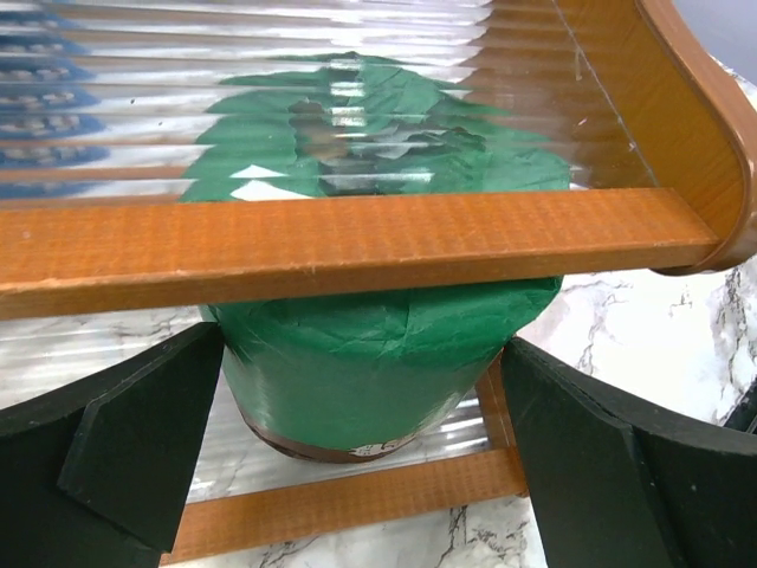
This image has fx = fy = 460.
Query: To get my fingers lined up with the green roll at (x=337, y=378), which way and how far do I move sideways? (Unit: millimeters)
Result: left: 5
